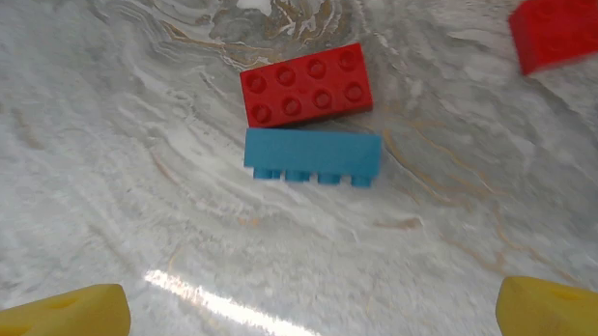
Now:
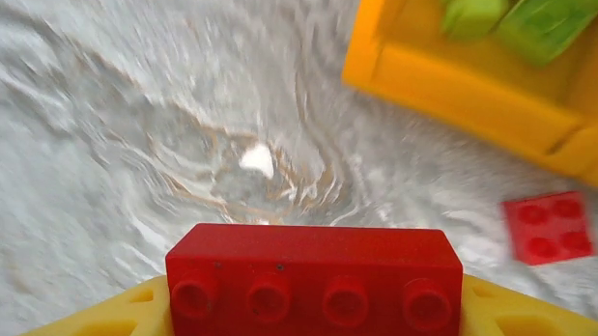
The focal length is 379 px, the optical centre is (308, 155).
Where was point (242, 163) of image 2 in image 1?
[239, 4]
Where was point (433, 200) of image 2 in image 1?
[436, 22]
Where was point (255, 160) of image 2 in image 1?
[252, 0]
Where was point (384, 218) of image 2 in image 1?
[386, 45]
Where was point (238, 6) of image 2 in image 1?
out of view
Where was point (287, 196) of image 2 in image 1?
[285, 31]
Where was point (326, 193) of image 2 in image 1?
[324, 25]
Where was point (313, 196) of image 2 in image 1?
[312, 29]
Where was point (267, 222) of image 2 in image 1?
[266, 59]
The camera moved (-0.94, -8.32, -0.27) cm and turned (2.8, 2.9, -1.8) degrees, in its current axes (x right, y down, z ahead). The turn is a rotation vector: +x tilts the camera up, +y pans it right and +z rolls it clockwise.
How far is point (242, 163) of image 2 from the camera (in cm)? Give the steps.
Same point in image 1: (239, 4)
Lens distortion: small
Corrected for the turn = (239, 4) rotated by (-2.8, -2.9, 1.8) degrees = (225, 21)
Disparity in y = 21 − 163 = -142 px
Pixels from centre = 21 − 155 = -134 px
Depth = (focal length × move down − pixels from centre × move ahead) ÷ disparity = (379 × (-8.32) − (-134) × (-0.27)) ÷ (-142) = (-3153.28 − 36.18) ÷ (-142) = -3189.46 ÷ (-142) = 22.5 cm
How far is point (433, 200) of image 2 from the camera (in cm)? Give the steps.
Same point in image 1: (436, 22)
Lens distortion: small
Corrected for the turn = (436, 22) rotated by (-2.8, -2.9, 1.8) degrees = (417, 48)
Disparity in y = 48 − 200 = -152 px
Pixels from centre = 48 − 155 = -107 px
Depth = (focal length × move down − pixels from centre × move ahead) ÷ disparity = (379 × (-8.32) − (-107) × (-0.27)) ÷ (-152) = (-3153.28 − 28.89) ÷ (-152) = -3182.17 ÷ (-152) = 20.9 cm
